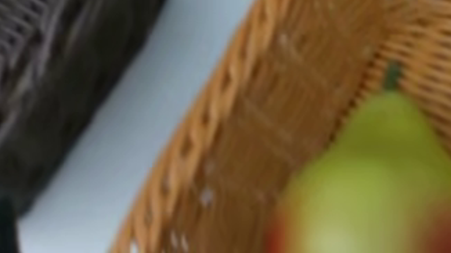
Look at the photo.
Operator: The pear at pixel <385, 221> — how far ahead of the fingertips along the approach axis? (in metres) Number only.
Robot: 0.089
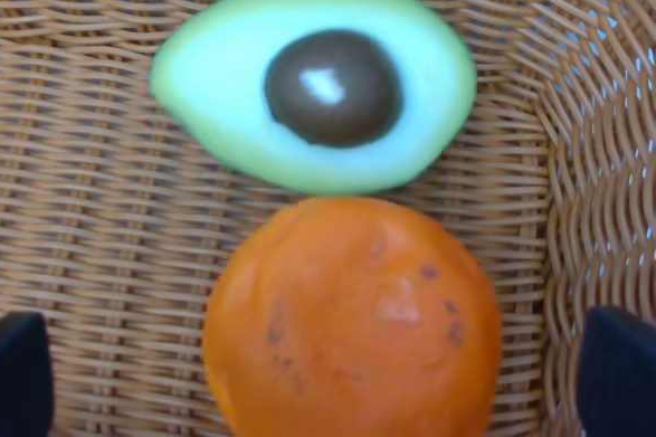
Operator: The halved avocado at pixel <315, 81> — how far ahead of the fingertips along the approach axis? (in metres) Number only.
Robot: 0.074
